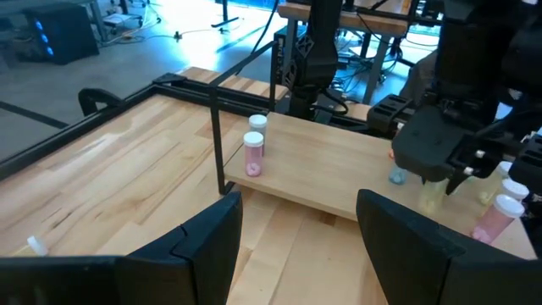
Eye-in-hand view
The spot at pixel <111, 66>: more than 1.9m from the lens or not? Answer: Yes.
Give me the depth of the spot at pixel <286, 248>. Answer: ~0.355m.
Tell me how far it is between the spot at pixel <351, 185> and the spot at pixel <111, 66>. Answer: ~3.144m.
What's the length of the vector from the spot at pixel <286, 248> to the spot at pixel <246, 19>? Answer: ~4.488m.
